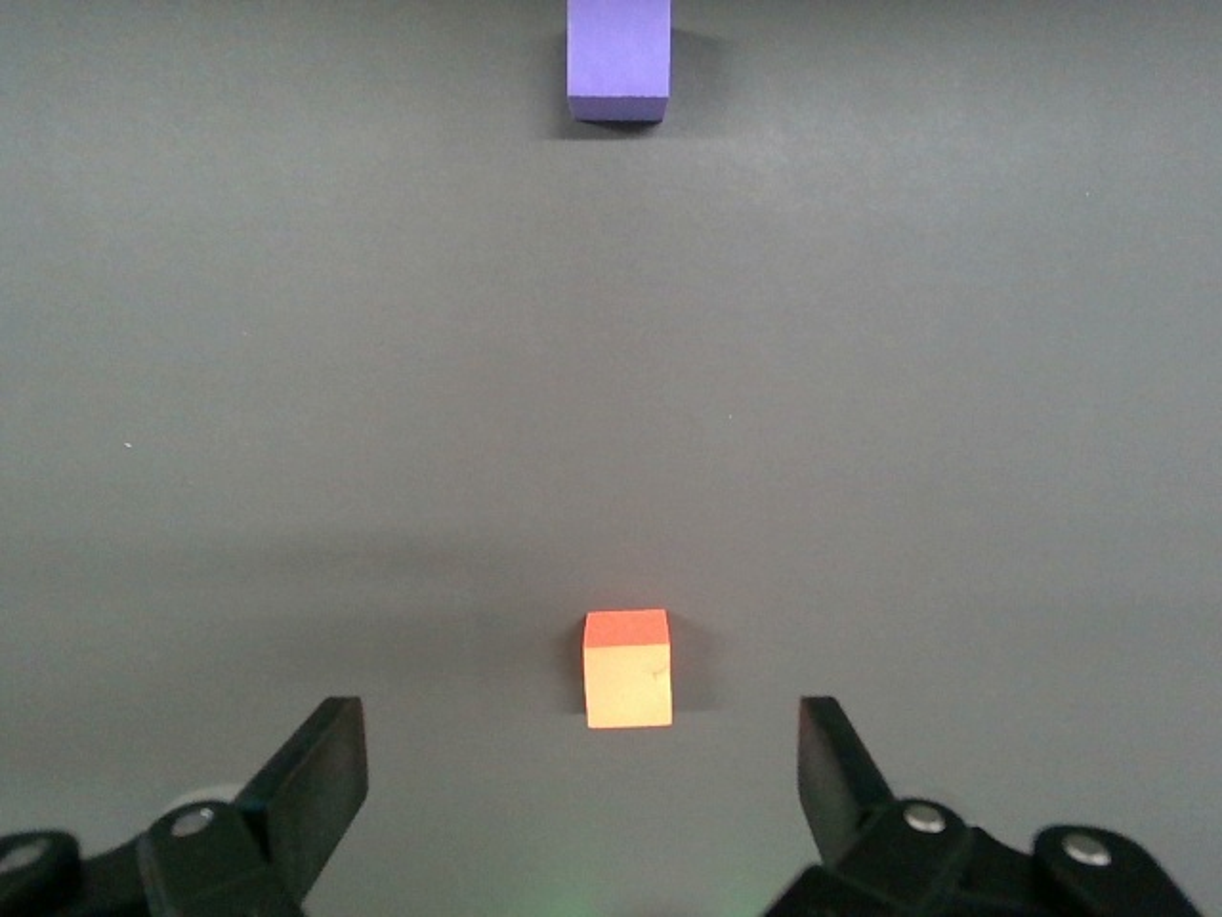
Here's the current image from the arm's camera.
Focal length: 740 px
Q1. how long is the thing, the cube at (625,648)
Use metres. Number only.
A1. 0.084

